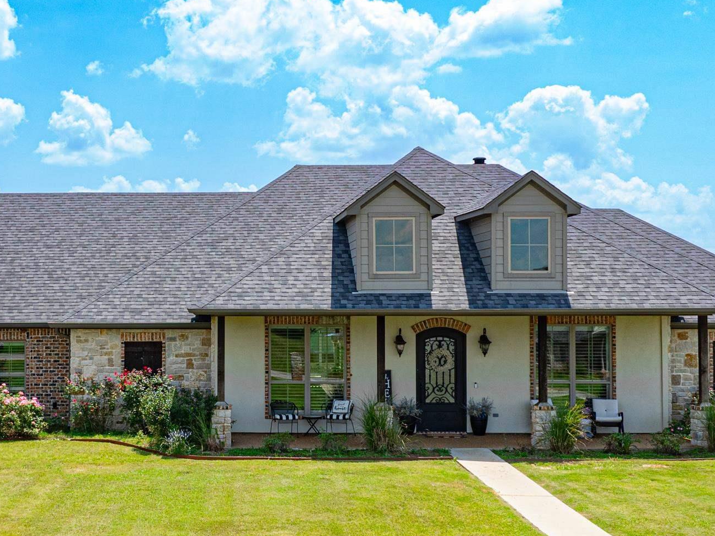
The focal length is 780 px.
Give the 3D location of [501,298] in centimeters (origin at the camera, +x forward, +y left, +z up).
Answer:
(1784, -301, -67)

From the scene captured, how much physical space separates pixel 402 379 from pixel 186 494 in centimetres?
736

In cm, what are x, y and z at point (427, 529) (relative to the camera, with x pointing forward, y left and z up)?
(1058, -88, -347)

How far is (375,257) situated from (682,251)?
8.99 metres

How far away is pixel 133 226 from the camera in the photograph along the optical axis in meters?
22.3

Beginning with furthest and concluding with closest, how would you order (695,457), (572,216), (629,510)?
(572,216), (695,457), (629,510)

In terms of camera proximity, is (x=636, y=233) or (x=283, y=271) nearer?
(x=283, y=271)

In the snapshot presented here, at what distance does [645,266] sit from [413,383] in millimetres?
5908

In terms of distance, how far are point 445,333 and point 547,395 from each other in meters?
2.52

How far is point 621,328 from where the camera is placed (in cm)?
1927

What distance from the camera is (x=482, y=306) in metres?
17.4

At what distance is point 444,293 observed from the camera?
58.3 feet

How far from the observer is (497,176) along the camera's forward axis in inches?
888

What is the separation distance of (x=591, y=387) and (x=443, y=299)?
14.4ft

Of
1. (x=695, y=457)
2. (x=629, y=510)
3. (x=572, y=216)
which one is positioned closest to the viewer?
(x=629, y=510)

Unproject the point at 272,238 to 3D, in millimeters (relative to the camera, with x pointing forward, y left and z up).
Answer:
(20389, 2271, 770)

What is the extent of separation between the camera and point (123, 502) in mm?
11311

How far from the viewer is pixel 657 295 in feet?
59.5

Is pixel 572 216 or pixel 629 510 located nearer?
pixel 629 510

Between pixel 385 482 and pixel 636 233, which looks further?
pixel 636 233

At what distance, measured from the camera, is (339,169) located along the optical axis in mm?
23333

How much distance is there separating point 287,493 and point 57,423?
306 inches

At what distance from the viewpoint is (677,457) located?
659 inches
